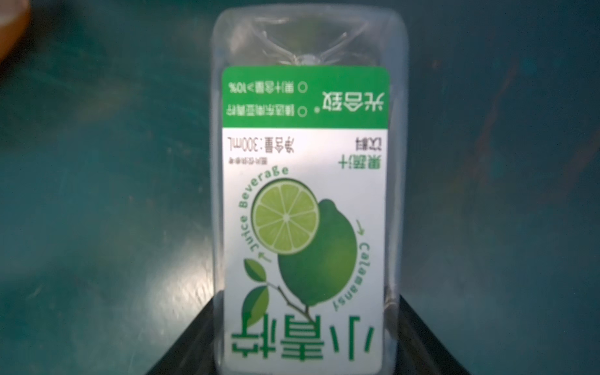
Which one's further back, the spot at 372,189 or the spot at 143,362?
the spot at 143,362

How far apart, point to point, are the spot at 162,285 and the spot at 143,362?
Close to 4.4 cm.

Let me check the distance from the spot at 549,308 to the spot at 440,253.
Somewhere around 6.3 cm.

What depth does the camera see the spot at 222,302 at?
7.1 cm.

